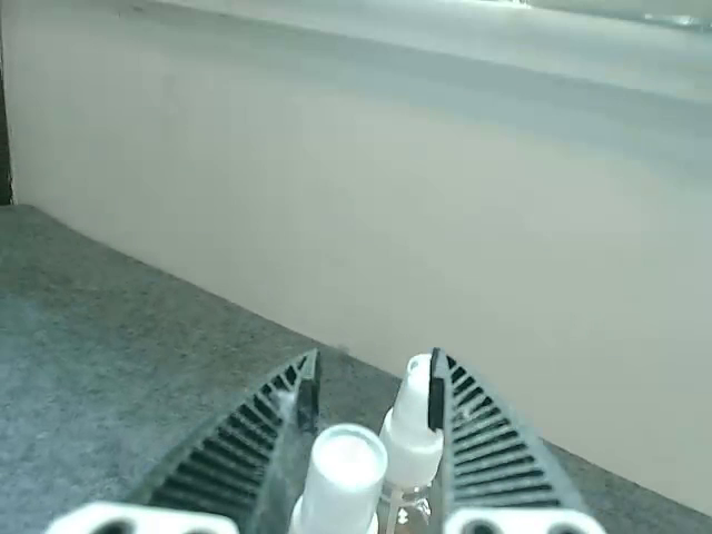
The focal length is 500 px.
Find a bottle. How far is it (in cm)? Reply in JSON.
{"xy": [337, 501], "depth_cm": 10.8}
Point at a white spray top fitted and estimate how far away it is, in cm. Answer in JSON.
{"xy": [414, 447], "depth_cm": 16.0}
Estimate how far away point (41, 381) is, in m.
0.331
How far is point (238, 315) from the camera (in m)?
0.446
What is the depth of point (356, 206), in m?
0.384
